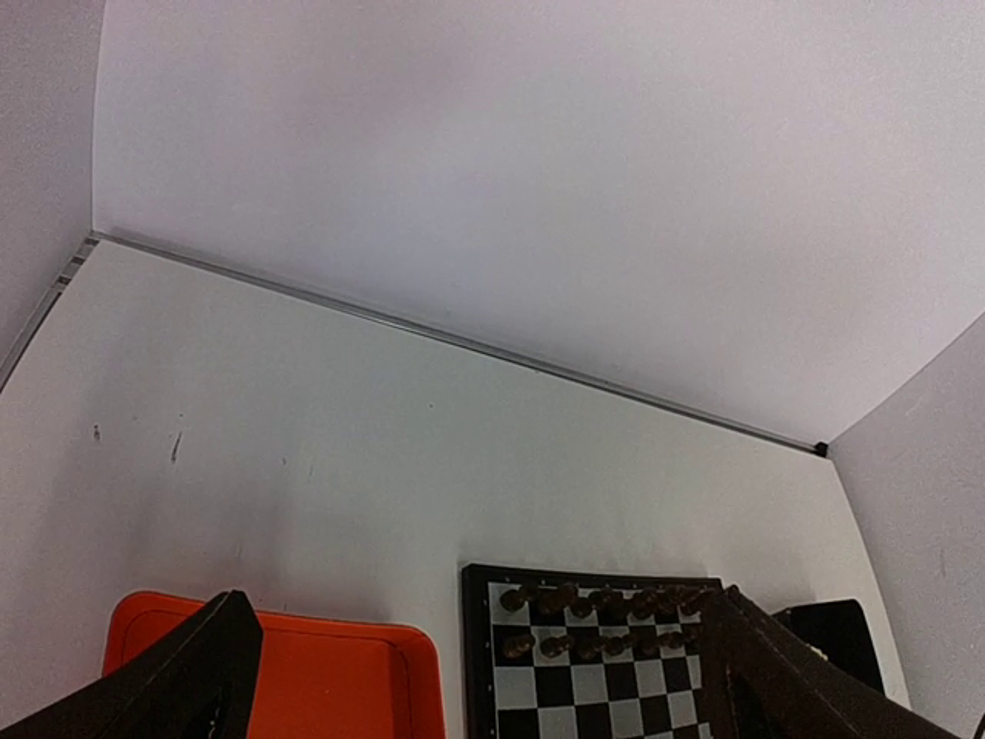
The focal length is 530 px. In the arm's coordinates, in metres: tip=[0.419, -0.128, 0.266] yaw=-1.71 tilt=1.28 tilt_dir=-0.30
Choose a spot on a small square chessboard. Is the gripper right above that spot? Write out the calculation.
Small square chessboard: pixel (637, 688)
Going straight down, the gripper lands at: (284, 718)
Error right in the picture ≈ 0.262 m
Error up in the picture ≈ 0.039 m
Picture right, in the arm's axes = (cos(yaw), sin(yaw)) = (cos(-1.71), sin(-1.71)) = (-0.139, -0.990)
Picture up, in the arm's axes = (-sin(yaw), cos(yaw)) = (0.990, -0.139)
Move = error right · picture right + error up · picture up = 0.262 · (-0.139, -0.990) + 0.039 · (0.990, -0.139) = (0.002, -0.265) m
Target = tip + move = (0.419, -0.128) + (0.002, -0.265) = (0.421, -0.393) m
Distance to move = √(0.002² + (-0.265)²) = 0.265 m
Lined up (within 0.02 m)? 0.265 ≥ 0.02, so no
